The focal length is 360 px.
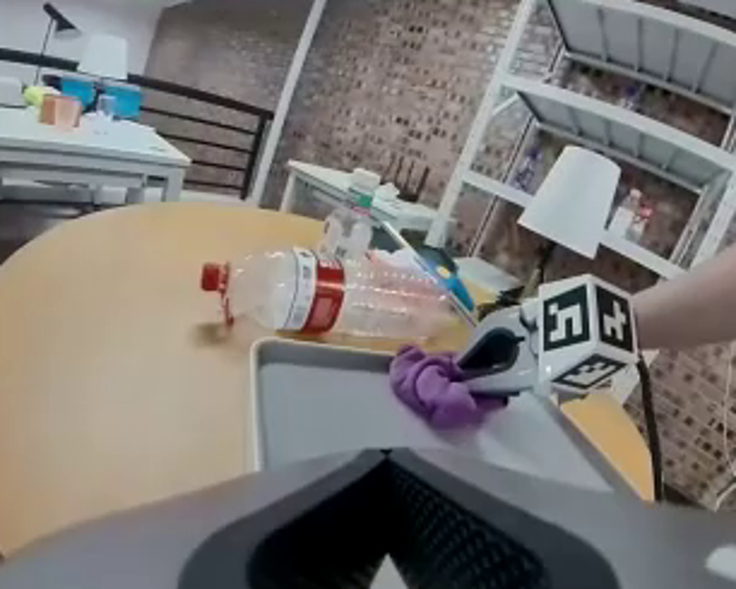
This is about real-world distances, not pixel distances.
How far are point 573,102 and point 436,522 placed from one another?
1418 mm

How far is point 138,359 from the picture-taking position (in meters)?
0.30

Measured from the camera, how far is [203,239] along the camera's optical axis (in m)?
0.59

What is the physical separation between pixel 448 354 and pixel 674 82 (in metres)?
1.88

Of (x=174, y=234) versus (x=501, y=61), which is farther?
(x=501, y=61)

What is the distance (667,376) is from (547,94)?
1.45m

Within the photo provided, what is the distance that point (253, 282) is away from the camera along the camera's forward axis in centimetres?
38.9

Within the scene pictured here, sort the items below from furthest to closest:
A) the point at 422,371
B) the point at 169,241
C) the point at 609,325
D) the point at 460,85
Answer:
the point at 460,85 > the point at 169,241 > the point at 422,371 > the point at 609,325

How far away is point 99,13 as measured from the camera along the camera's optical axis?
3.43 m

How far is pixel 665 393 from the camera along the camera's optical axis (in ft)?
4.85

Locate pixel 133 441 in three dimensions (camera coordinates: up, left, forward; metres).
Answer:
(-0.110, 0.173, 0.234)

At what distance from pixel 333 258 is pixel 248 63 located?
366.4 centimetres

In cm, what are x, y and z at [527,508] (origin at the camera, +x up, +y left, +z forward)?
(-4.9, -3.6, 7.2)

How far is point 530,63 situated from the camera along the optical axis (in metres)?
1.69

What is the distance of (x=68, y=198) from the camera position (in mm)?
2093

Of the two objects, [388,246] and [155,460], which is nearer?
[155,460]

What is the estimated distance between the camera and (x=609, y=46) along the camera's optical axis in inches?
49.26

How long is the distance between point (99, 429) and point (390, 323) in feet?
1.16

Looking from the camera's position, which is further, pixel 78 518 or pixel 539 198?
pixel 539 198

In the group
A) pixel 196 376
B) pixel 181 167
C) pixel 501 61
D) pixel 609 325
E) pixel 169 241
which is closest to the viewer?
pixel 609 325

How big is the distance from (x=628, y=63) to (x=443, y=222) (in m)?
1.23

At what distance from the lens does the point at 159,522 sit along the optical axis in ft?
0.22

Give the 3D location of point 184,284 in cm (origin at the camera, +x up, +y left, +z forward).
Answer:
(1.1, 24.0, 44.6)
